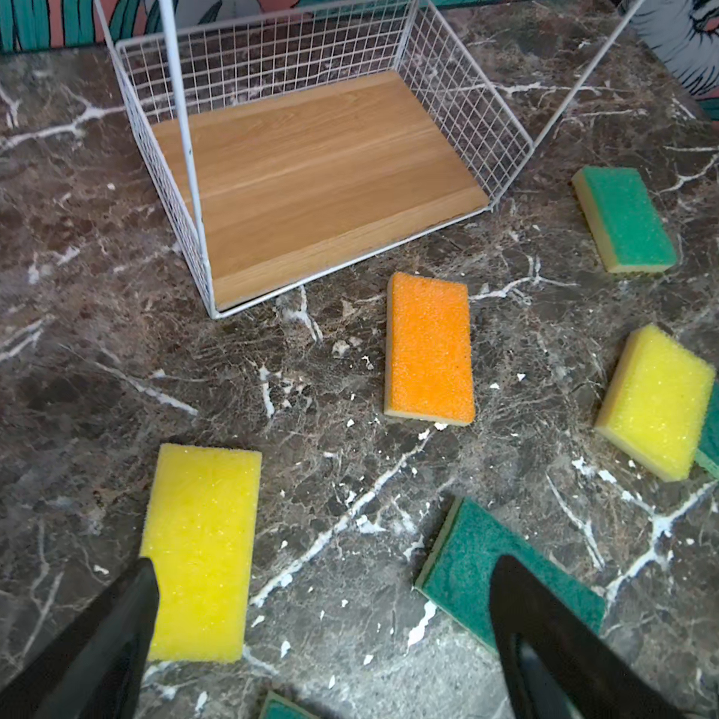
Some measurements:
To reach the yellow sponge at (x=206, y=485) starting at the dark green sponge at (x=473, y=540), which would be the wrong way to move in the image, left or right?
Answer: right
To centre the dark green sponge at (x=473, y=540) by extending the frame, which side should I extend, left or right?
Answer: right
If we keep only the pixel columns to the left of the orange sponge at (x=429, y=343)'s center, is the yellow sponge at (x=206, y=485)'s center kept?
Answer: yes
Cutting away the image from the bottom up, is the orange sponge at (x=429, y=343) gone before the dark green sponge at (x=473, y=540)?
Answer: no
